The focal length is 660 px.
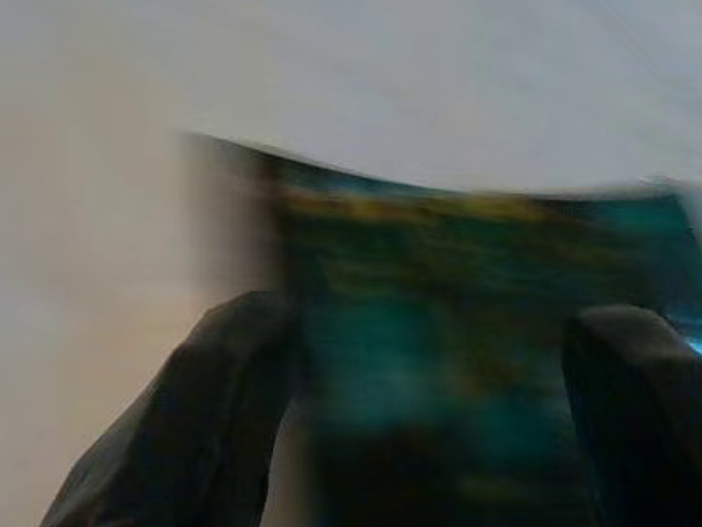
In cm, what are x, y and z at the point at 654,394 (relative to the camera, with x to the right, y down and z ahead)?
(3.2, 1.4, 6.9)

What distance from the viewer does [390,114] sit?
0.20 m

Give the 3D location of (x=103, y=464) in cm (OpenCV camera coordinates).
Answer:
(-2.3, 1.9, 6.3)

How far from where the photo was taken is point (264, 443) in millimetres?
80

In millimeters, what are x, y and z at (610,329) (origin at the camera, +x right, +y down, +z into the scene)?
(34, 9, 85)

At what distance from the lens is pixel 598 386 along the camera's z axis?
0.09m

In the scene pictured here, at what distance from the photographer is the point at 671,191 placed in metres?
0.18

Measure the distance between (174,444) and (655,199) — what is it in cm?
15.9

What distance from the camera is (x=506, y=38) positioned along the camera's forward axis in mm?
219

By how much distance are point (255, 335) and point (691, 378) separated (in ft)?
0.16

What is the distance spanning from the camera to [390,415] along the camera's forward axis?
0.13 metres

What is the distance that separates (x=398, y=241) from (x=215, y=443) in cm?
10.7

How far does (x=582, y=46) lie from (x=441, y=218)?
0.297ft

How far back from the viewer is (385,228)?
16.8 cm

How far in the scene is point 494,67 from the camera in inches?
8.33

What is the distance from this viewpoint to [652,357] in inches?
2.92
